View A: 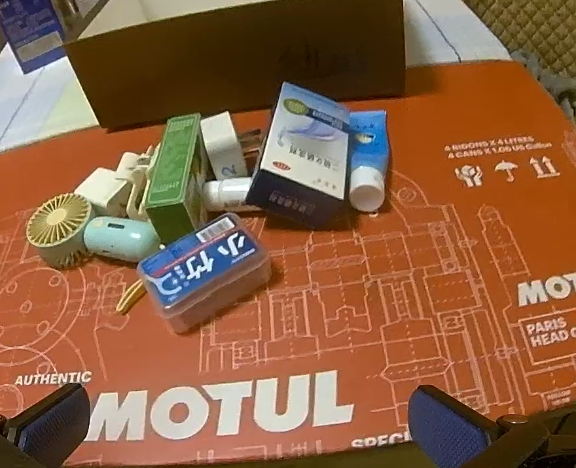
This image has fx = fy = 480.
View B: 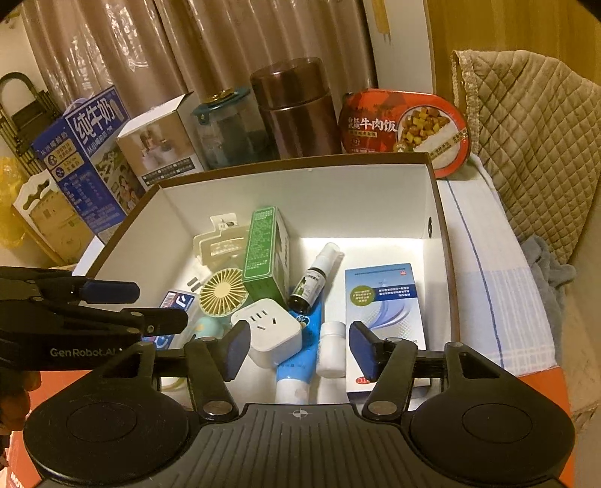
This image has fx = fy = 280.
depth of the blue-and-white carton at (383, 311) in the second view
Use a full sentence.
The distance from the camera to the blue-and-white carton at (383, 311) in the second view is 0.227 m.

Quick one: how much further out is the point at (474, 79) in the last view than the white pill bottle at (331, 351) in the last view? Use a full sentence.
From the viewpoint, the point at (474, 79) in the last view is farther than the white pill bottle at (331, 351) in the last view by approximately 0.098 m.

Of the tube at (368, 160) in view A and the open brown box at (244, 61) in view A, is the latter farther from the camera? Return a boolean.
True

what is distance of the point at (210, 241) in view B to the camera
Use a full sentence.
The point at (210, 241) in view B has a depth from the camera of 0.316 m.

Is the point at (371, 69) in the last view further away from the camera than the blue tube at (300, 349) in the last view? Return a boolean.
True

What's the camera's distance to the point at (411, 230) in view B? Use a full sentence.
From where the picture was taken, the point at (411, 230) in view B is about 0.309 m away.

